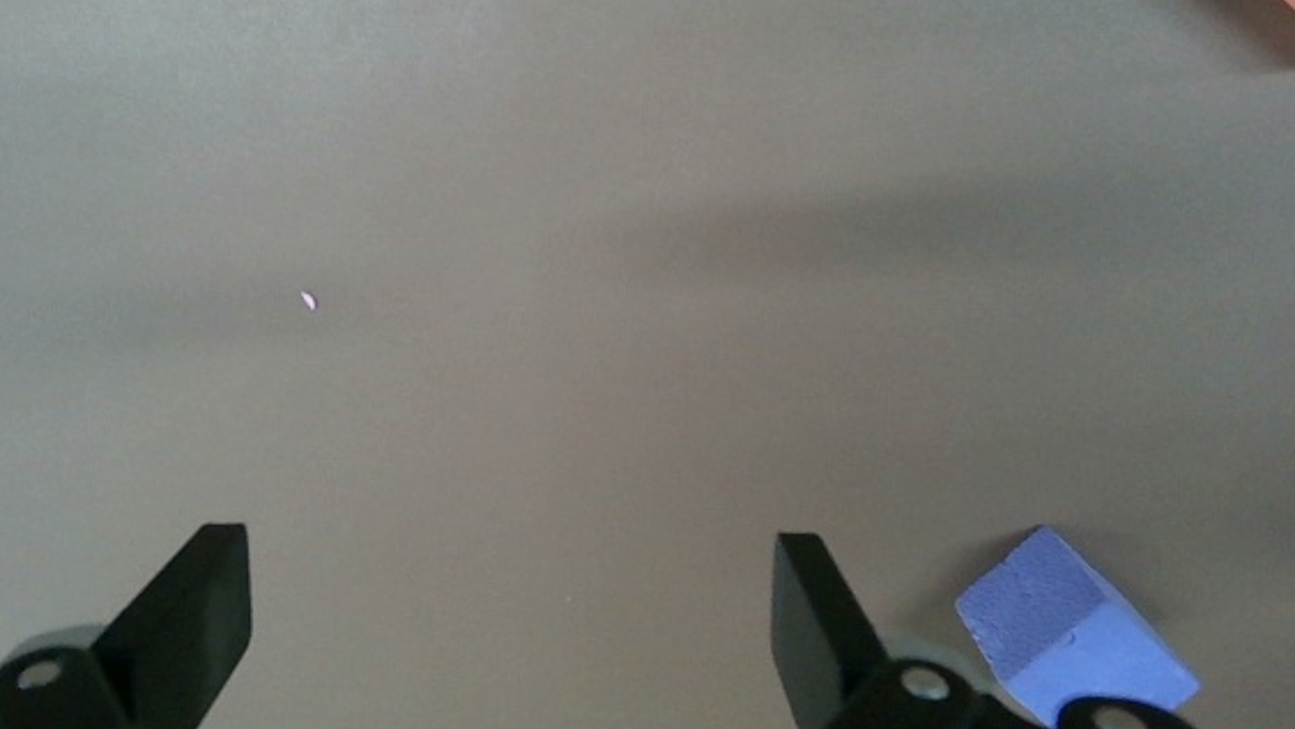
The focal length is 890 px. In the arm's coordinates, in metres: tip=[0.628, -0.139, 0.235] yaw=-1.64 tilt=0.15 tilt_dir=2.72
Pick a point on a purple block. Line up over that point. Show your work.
Purple block: at (1054, 631)
Spot straight below the gripper: (572, 257)
Error right in the picture: about 0.205 m
Error up in the picture: about -0.155 m
Picture right, in the arm's axes = (cos(yaw), sin(yaw)) = (cos(-1.64), sin(-1.64)) = (-0.069, -0.998)
Picture up, in the arm's axes = (-sin(yaw), cos(yaw)) = (0.998, -0.069)
Move = error right * picture right + error up * picture up = 0.205 * (-0.069, -0.998) + (-0.155) * (0.998, -0.069) = (-0.169, -0.194) m
Target = tip + move = (0.628, -0.139) + (-0.169, -0.194) = (0.459, -0.333) m
Distance to move = sqrt((-0.169)^2 + (-0.194)^2) = 0.257 m
Lined up to begin with (within 0.02 m)? 0.257 >= 0.02, so no
